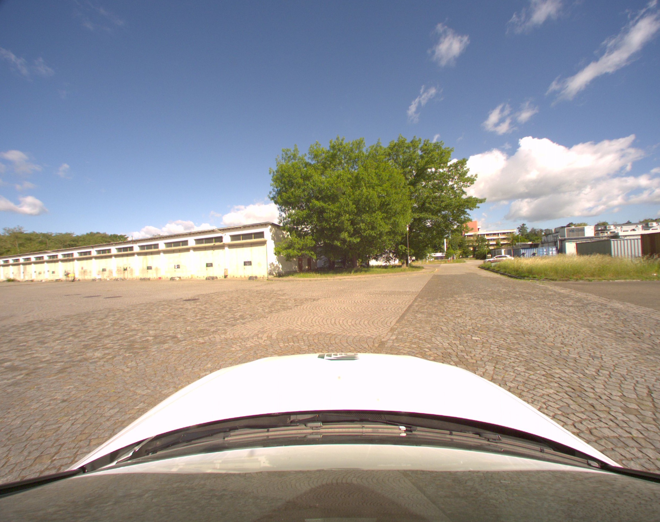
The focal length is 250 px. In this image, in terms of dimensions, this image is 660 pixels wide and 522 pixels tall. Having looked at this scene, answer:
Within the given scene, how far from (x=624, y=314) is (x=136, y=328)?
12021 millimetres

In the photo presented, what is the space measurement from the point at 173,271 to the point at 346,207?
1002 inches

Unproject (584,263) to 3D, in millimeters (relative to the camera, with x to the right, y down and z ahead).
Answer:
(14833, 262, 14643)

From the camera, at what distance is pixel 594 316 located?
19.1ft

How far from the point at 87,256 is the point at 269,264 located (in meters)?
38.2

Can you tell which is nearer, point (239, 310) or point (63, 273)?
point (239, 310)

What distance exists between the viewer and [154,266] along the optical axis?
3372 centimetres

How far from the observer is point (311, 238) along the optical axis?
22.4 meters

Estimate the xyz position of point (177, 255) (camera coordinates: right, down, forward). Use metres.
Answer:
(-20.10, -0.48, 31.61)

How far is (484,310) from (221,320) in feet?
23.8

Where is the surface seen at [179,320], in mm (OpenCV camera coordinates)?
(-4388, 1710, 6992)

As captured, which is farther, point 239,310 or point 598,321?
point 239,310

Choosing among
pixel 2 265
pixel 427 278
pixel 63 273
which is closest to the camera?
pixel 427 278

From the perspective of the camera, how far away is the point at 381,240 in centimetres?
2318

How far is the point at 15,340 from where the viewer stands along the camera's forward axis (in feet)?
18.7

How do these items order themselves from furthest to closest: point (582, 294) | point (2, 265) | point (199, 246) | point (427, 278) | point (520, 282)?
1. point (2, 265)
2. point (199, 246)
3. point (427, 278)
4. point (520, 282)
5. point (582, 294)

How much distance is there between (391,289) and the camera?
486 inches

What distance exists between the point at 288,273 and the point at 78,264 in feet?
137

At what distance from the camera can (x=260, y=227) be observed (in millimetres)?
25833

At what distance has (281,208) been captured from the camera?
2628 centimetres

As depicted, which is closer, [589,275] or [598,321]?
[598,321]

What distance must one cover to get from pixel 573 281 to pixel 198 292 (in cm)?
2120

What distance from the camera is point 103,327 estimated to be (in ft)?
21.4
